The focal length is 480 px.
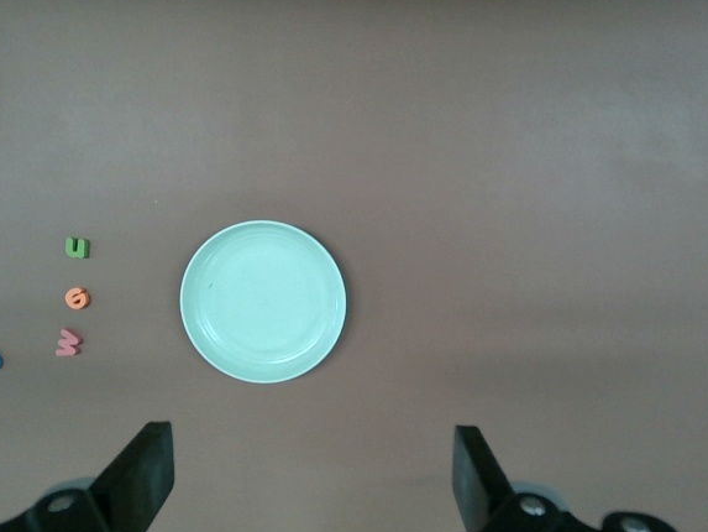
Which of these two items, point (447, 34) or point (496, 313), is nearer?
point (447, 34)

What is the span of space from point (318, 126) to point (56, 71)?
0.318 meters

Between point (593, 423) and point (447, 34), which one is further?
point (593, 423)

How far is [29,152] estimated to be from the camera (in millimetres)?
570

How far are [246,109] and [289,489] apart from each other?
1.604 feet

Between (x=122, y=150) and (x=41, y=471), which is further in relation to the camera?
(x=41, y=471)

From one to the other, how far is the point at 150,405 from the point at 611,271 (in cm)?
61.0

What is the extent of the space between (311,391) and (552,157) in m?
0.416

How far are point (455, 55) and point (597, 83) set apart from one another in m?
0.173

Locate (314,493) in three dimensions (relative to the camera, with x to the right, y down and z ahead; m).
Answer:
(-0.053, 0.301, 0.634)

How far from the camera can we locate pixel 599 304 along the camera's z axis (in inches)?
23.70

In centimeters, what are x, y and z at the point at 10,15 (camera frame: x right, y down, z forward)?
(-40.2, -29.3, 54.7)

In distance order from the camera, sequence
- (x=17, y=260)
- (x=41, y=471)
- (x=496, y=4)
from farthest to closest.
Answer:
(x=41, y=471), (x=17, y=260), (x=496, y=4)

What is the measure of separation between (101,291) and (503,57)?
0.566 metres

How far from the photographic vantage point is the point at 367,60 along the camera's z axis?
22.00 inches

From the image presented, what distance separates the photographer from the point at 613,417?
623mm

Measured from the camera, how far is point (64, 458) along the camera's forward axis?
2.051ft

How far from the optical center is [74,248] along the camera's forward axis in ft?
1.915

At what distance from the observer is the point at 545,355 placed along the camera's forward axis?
2.002 feet

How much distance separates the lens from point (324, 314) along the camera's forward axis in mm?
591

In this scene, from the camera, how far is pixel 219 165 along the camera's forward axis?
574mm

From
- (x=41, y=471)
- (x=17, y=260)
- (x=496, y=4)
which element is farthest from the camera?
(x=41, y=471)

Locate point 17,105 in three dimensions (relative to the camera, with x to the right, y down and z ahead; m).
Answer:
(-0.403, -0.192, 0.562)
